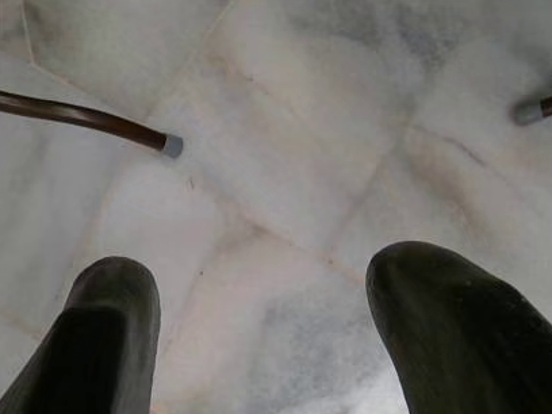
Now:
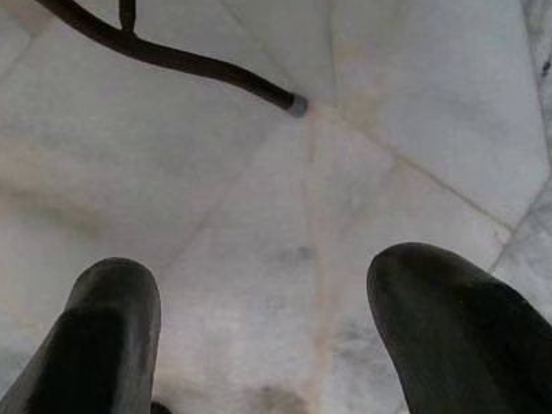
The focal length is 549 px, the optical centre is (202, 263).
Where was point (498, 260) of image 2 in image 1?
out of view
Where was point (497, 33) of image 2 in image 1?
out of view
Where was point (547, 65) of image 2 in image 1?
out of view
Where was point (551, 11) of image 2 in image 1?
out of view
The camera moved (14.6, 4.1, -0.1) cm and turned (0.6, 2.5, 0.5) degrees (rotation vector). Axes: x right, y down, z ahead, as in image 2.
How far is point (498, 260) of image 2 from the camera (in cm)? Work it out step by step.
In image 1: out of view, so can't triangulate
Depth by eye ≈ 65.8 cm
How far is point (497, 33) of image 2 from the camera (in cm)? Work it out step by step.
In image 1: out of view, so can't triangulate
Depth by eye ≈ 69.7 cm
